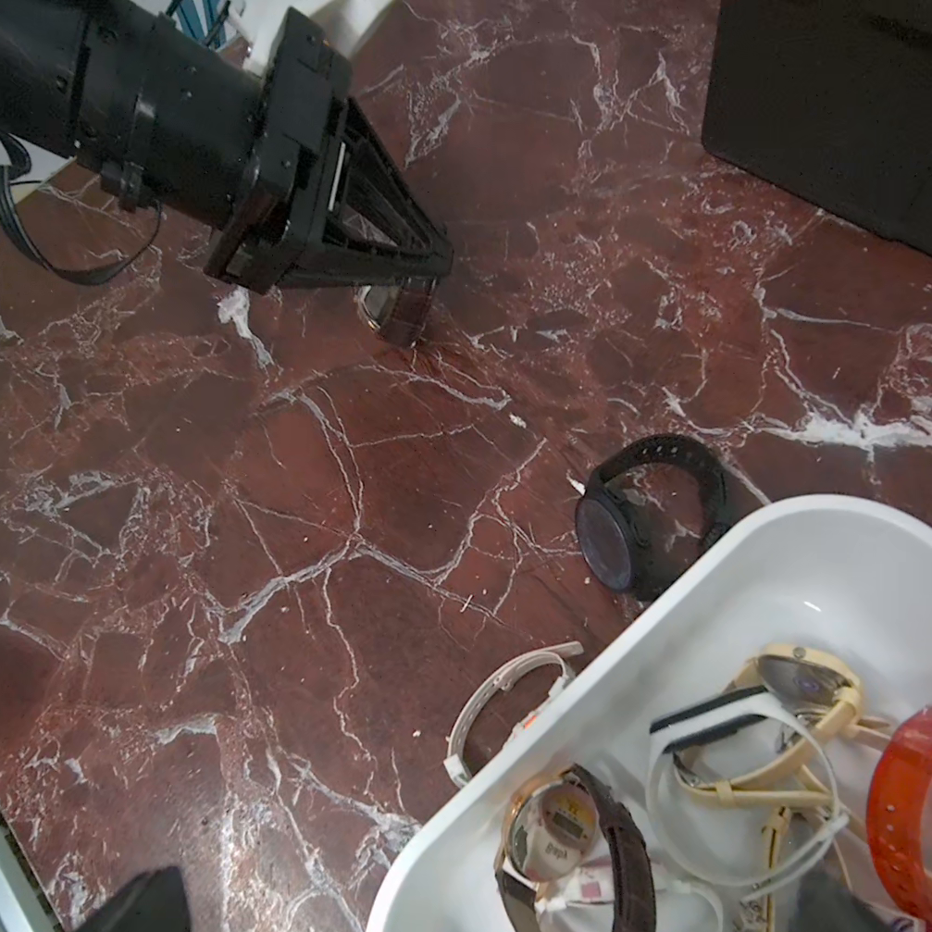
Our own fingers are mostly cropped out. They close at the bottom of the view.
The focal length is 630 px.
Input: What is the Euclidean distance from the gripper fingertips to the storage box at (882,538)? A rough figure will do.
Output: 21 centimeters
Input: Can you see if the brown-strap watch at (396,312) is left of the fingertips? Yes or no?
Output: yes
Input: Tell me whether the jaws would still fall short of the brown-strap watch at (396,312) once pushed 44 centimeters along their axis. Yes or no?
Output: no
